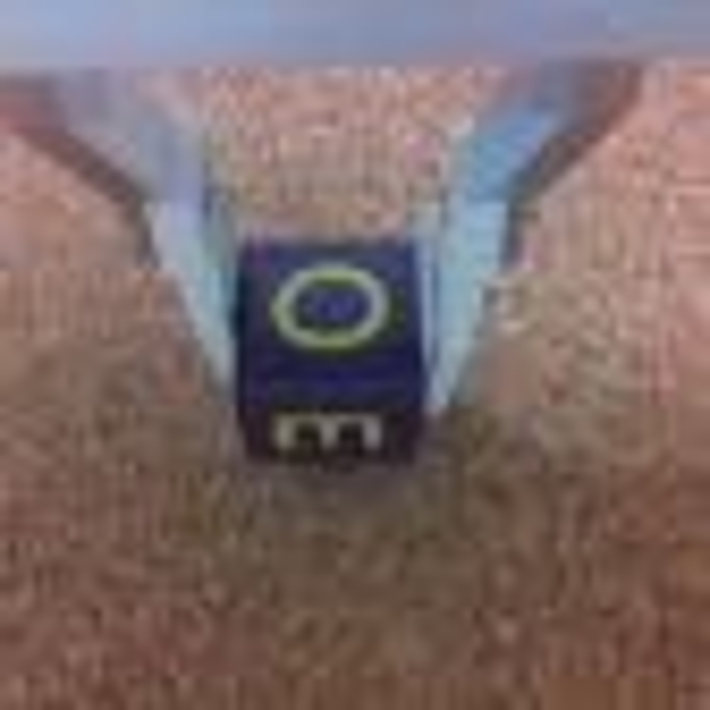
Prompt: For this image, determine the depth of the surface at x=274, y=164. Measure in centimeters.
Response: 24.2 centimeters

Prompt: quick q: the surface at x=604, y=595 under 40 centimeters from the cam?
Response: yep

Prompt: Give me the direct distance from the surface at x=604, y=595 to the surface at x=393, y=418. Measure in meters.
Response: 0.054 meters

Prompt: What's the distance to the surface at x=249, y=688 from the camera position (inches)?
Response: 6.9 inches

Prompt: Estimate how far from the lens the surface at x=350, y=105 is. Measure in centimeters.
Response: 24.9 centimeters

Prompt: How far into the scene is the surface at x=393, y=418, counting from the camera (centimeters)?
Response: 18.4 centimeters

